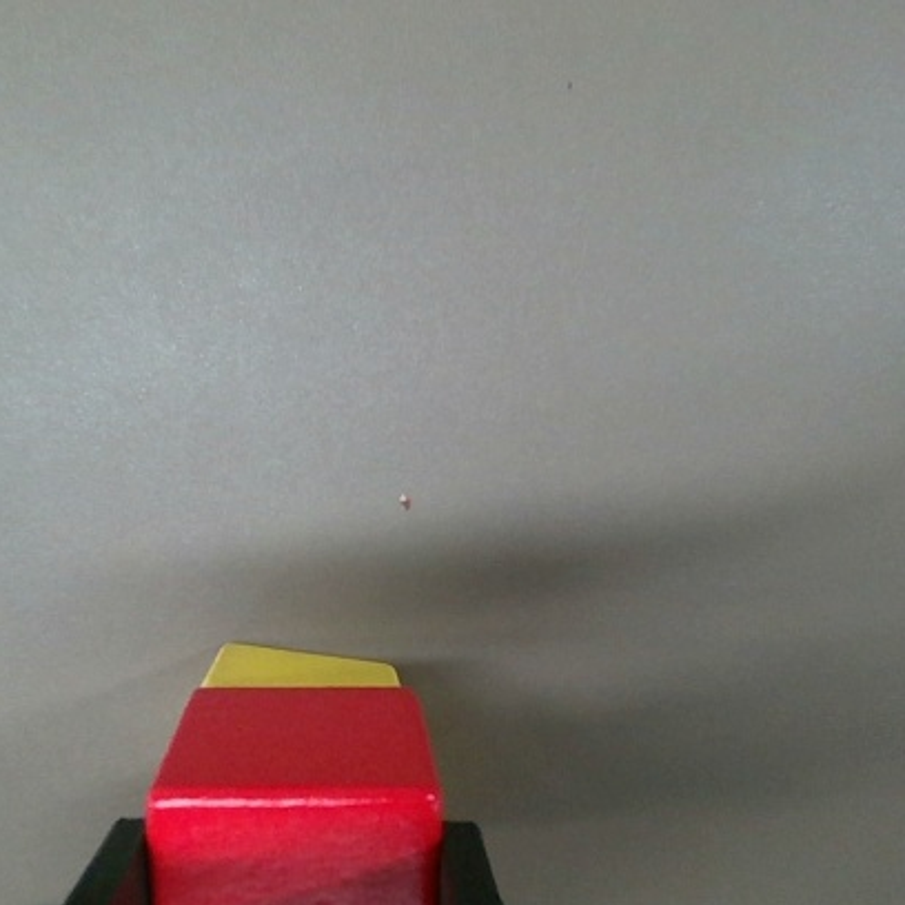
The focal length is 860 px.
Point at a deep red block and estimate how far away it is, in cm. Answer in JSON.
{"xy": [293, 855], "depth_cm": 14.4}
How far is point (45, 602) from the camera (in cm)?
23.4
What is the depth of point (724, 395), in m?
0.232
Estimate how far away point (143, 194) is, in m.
0.222
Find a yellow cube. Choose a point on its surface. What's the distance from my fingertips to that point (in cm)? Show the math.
Where the fingertips would meet: at (294, 867), depth ~ 16.4 cm
Yellow cube: at (302, 668), depth ~ 22.9 cm
Forward = object depth - fingertip depth = 22.9 - 16.4 = 6.5 cm
Right of the fingertips ~ -0.2 cm
Down from the fingertips ~ -2.9 cm
Total distance = sqrt(forward**2 + right**2 + down**2) = sqrt(6.5**2 + (-0.2)**2 + (-2.9)**2) = 7.1 cm
